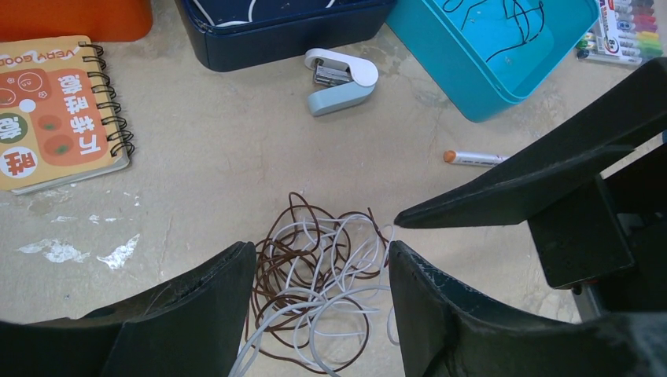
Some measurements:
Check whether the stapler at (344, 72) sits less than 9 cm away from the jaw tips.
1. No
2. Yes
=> 1
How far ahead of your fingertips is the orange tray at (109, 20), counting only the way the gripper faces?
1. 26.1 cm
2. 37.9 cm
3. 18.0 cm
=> 3
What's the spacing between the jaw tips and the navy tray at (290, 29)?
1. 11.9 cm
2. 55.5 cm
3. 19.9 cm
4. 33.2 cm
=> 3
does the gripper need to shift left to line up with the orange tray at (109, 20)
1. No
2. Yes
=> 2
